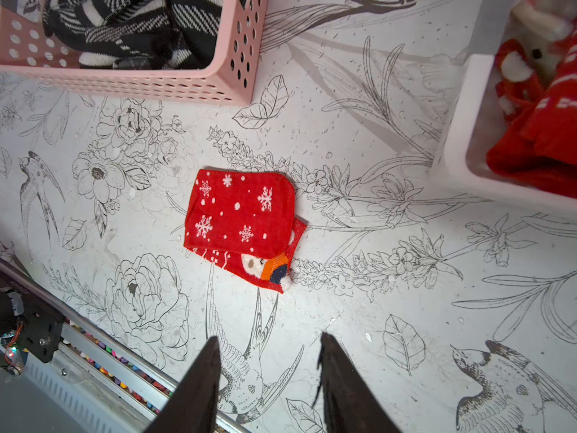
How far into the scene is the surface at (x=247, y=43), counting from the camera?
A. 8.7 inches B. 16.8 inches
A
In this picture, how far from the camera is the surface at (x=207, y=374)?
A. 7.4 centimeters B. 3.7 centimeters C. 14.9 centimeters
A
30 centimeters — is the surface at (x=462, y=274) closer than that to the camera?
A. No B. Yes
B
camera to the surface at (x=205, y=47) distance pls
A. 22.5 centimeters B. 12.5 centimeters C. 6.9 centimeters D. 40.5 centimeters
A
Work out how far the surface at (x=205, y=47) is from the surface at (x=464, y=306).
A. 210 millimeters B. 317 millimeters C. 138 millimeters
B
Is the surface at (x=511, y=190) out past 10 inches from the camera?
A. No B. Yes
A
